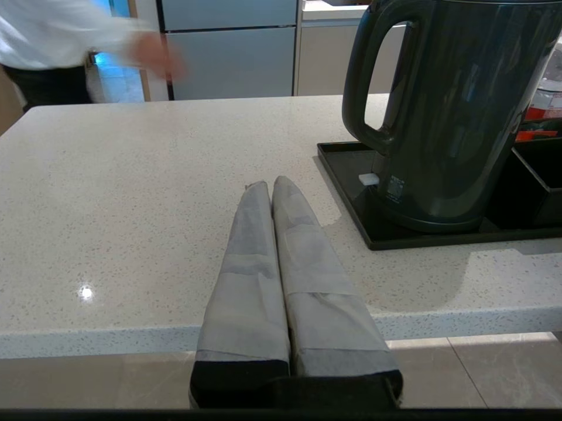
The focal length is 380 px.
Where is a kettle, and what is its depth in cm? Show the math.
Pixel: (451, 105)
Edge pixels: (351, 54), (517, 125)
Size in pixels = √((517 − 351)² + (125 − 54)²) = 181 px
True size ≈ 18.2 cm
Depth = focal length × true size / size in pixels = 380 × 18.2 / 181 = 38.2 cm
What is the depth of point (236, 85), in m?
2.090
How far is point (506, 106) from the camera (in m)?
0.364
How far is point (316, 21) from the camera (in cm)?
196.2
